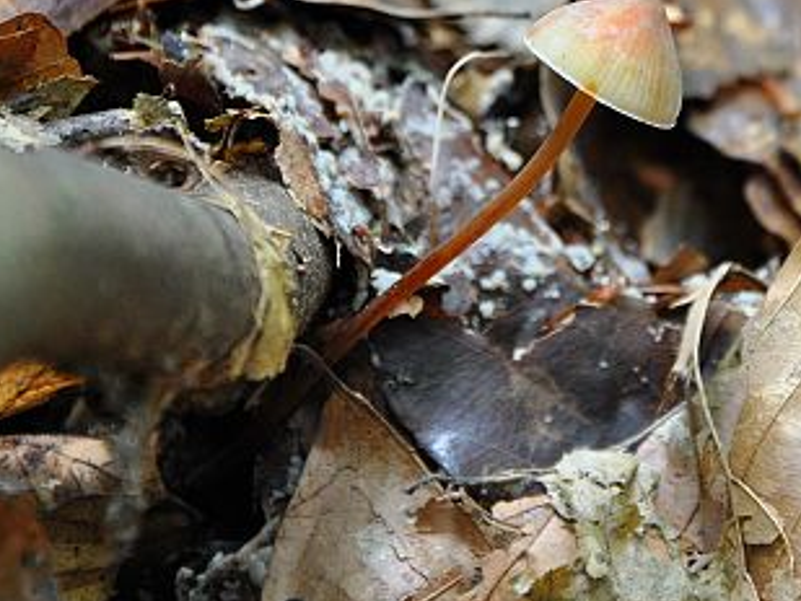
the mushroom stem near (465, 231) z distance from camera = 0.232 m
estimated width of the mushroom near (600, 73) = 0.016 m
the mushroom near (600, 73) longest dimension = 0.048 m
